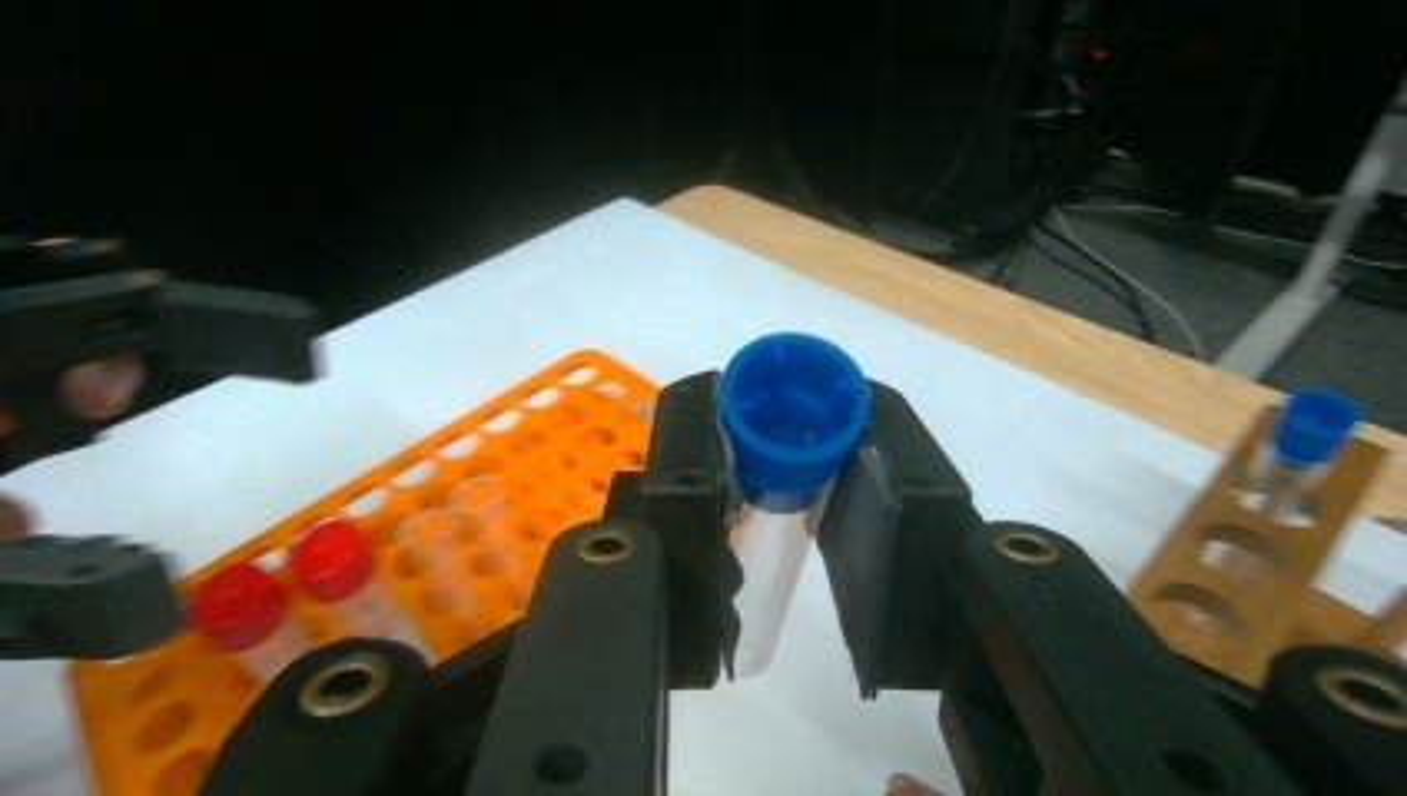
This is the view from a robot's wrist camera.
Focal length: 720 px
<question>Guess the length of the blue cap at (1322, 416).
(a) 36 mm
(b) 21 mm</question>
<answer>(b) 21 mm</answer>
